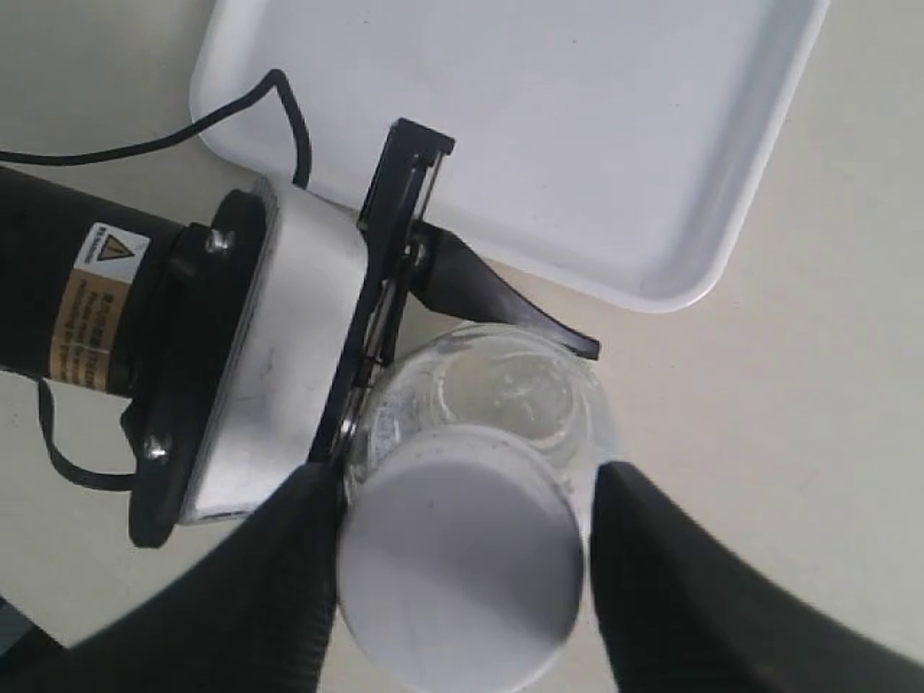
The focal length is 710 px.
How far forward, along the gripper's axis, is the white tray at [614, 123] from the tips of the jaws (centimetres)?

23.8 centimetres

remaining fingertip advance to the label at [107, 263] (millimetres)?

88 millimetres

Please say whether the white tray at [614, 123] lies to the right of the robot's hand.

yes

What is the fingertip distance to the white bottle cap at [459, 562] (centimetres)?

1.1 centimetres

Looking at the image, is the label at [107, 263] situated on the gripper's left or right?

left

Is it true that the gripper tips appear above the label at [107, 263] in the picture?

no

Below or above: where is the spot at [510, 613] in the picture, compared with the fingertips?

below

